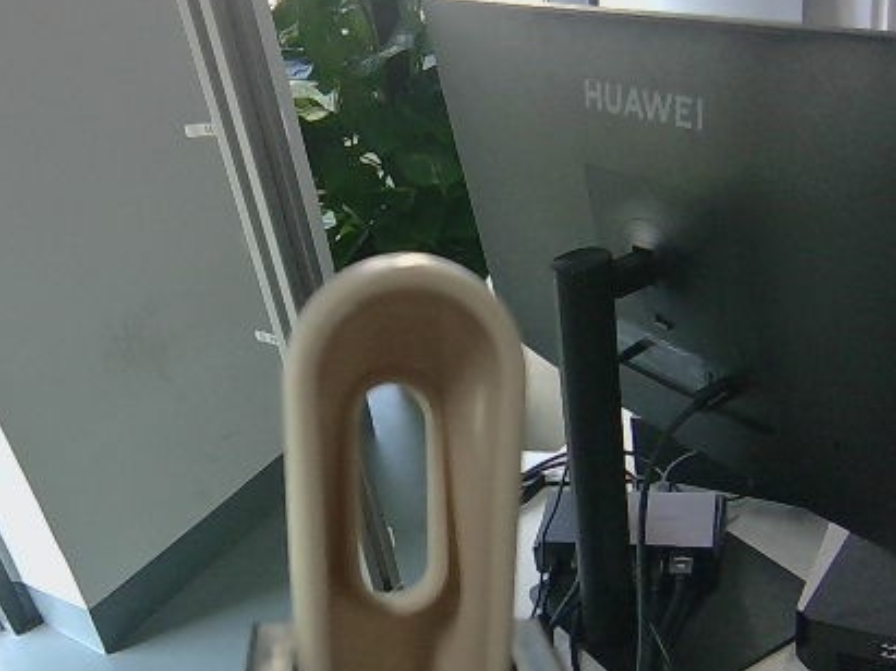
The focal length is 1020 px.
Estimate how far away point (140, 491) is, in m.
2.028
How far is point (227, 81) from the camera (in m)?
0.561
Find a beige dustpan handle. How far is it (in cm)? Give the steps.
Pixel: (404, 669)
Edges: (293, 601), (511, 601)
Size in the image = 511 - 293 = 218 px
True size: about 2.9 cm
Depth = focal length * true size / size in the image = 1020 * 2.9 / 218 = 13.6 cm
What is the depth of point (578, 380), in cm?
68.0
